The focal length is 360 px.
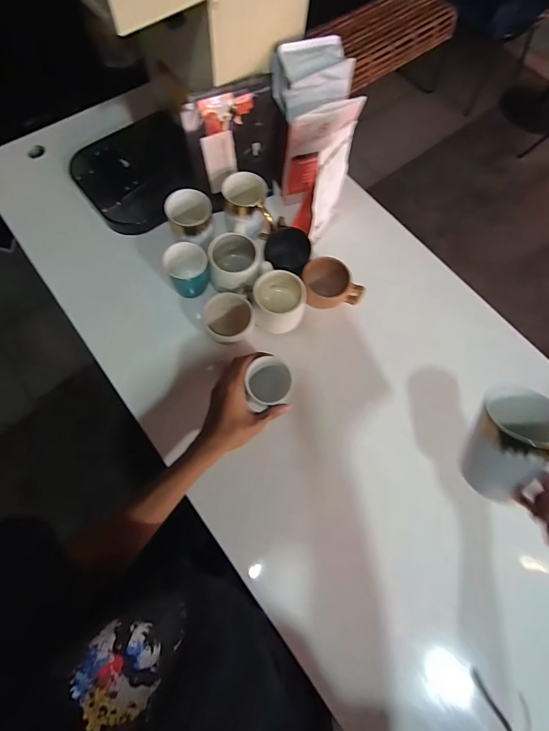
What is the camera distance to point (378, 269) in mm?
693

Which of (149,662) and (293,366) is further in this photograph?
(293,366)

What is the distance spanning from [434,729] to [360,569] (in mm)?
169

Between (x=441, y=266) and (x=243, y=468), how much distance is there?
0.483 metres

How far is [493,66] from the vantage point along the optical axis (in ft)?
5.574

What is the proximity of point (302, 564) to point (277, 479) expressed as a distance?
111 mm

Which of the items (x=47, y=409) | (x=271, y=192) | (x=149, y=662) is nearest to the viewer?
(x=149, y=662)

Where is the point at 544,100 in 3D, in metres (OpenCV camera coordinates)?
(1.336, -1.323, 1.687)

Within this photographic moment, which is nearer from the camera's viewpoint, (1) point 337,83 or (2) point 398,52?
(1) point 337,83

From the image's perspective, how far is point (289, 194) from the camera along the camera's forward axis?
2.080 ft

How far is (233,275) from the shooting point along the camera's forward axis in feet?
1.770

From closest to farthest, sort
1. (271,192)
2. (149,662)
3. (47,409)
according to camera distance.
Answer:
(149,662) < (271,192) < (47,409)

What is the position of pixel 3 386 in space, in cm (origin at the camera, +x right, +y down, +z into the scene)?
(-92.6, 6.6, 120.7)

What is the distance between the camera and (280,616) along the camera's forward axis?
49.2 centimetres

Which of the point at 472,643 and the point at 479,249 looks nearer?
the point at 472,643

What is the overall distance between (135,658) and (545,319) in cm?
185.3

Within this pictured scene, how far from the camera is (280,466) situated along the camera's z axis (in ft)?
1.765

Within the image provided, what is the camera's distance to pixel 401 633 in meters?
0.494

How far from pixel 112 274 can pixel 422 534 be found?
0.647 meters

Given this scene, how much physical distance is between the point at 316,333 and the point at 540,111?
2.098m

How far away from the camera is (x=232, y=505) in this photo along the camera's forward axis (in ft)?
1.694

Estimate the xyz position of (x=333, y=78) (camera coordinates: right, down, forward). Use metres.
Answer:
(0.086, -0.417, 0.480)

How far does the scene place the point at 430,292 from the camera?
2.146ft
